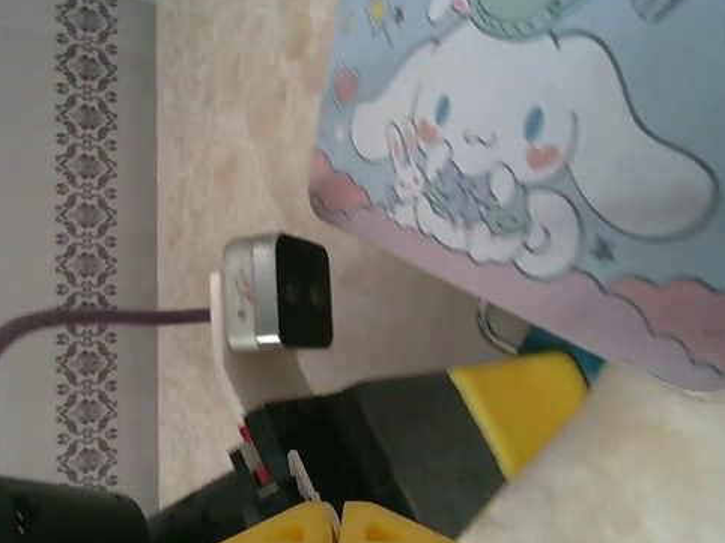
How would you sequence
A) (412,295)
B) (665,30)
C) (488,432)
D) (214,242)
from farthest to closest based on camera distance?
(214,242) > (412,295) > (488,432) > (665,30)

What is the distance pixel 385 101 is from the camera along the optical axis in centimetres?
19.6

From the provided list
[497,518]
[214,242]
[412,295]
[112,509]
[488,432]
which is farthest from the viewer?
[214,242]

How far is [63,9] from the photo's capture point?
2.295ft

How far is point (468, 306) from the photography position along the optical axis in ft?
0.882

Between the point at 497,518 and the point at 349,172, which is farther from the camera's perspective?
the point at 497,518

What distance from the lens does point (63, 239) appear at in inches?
27.01

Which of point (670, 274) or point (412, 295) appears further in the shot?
point (412, 295)

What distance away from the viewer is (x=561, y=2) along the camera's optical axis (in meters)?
0.149

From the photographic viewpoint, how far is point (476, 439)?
0.556ft

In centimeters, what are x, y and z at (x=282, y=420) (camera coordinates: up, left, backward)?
(-4.5, 2.4, -17.6)

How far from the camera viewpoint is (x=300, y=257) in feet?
0.706

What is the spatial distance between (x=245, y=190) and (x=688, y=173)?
38.5 cm

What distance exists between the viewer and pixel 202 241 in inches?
22.04

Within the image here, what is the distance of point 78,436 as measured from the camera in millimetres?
681

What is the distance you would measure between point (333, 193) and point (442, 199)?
5.3cm

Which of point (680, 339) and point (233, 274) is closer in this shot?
point (680, 339)

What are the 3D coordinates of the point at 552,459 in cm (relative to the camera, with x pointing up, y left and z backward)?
(-7.3, -7.4, -22.8)

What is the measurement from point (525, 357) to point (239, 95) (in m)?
0.386

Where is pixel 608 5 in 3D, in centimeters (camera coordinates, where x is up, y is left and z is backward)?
(6.0, -5.6, -14.1)

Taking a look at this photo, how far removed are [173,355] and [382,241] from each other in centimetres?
49.4

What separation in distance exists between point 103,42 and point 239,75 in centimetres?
33.7
